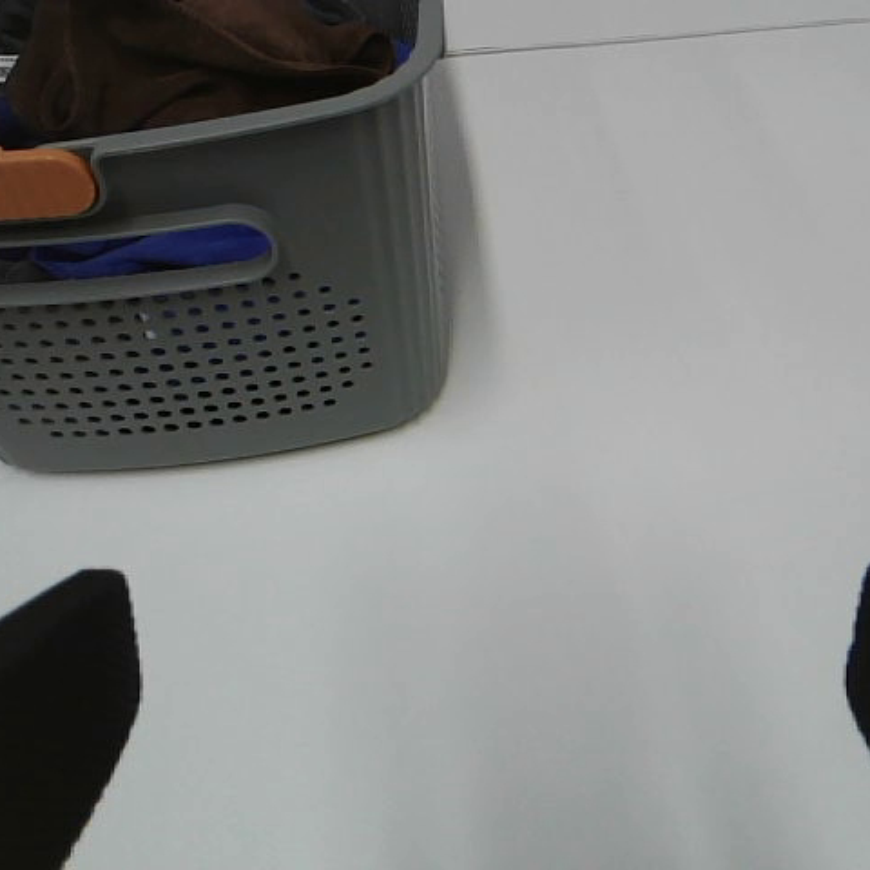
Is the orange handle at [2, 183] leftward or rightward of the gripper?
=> Left
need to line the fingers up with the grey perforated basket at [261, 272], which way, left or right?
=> Left
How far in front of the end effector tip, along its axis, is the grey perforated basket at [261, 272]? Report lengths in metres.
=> 0.242 metres
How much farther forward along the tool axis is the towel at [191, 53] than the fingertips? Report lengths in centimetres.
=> 40.3 centimetres
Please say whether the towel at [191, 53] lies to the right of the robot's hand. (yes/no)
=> No
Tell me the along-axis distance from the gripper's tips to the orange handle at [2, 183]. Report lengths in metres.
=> 0.203 metres
